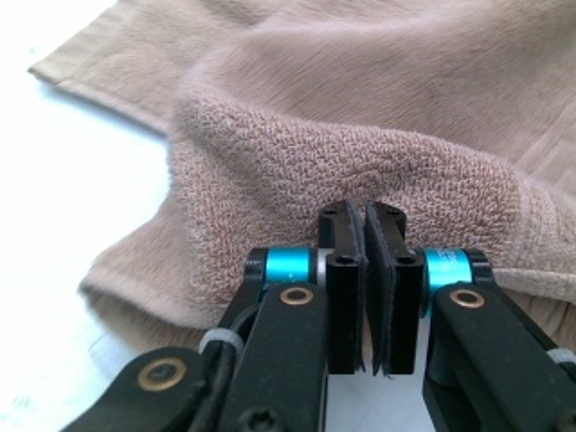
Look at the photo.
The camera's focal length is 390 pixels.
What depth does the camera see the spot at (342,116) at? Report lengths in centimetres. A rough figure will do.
Roughly 18 cm from the viewpoint.
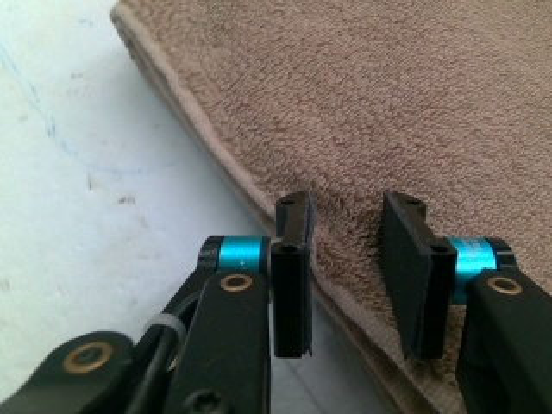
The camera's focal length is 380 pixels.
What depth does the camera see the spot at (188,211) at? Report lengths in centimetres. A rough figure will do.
Roughly 13 cm from the viewpoint.
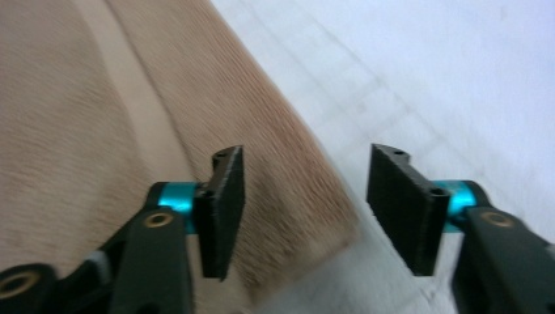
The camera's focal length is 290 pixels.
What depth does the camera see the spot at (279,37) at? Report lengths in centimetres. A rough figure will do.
Roughly 16 cm from the viewpoint.
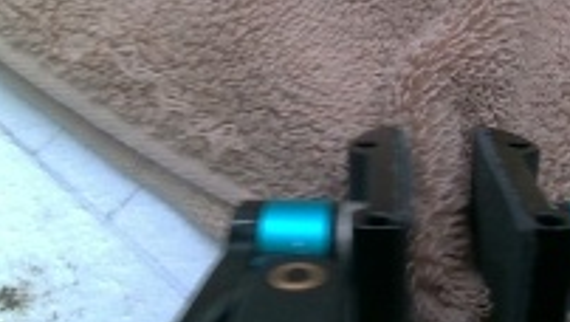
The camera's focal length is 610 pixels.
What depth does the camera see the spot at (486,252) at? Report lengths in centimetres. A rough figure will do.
Roughly 9 cm from the viewpoint.
